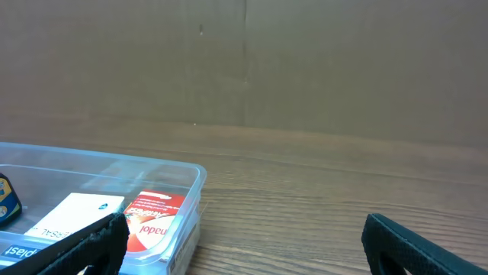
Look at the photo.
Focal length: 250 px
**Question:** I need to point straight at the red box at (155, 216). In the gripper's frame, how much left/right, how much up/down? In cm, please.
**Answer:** Shift 9 cm left and 11 cm down.

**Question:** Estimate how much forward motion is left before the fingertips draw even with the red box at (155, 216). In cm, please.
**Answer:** 13 cm or so.

